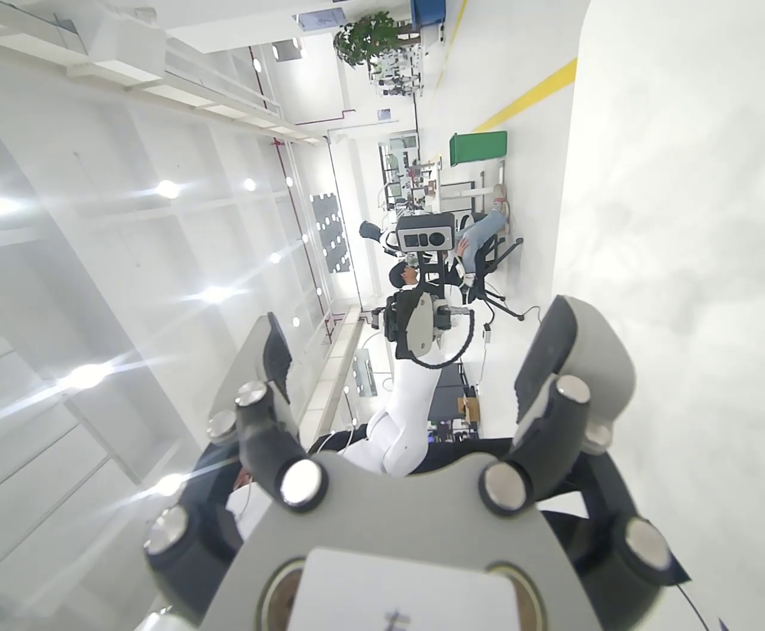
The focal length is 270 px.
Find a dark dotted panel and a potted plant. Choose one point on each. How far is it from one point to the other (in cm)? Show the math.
Dark dotted panel: pixel (329, 232), depth ~ 712.1 cm
Potted plant: pixel (363, 33), depth ~ 406.7 cm
Gap in the image plane ~ 269.7 cm
Depth gap = 712.1 - 406.7 = 305.4 cm
Straight-line distance = sqrt(gap in the image plane**2 + depth gap**2) = sqrt(269.7**2 + 305.4**2) = 407.4 cm
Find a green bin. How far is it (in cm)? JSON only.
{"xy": [479, 149], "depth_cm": 232.5}
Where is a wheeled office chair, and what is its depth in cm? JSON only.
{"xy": [482, 262], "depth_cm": 243.5}
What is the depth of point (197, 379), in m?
4.037
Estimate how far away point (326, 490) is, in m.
0.058
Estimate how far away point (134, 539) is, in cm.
319.5
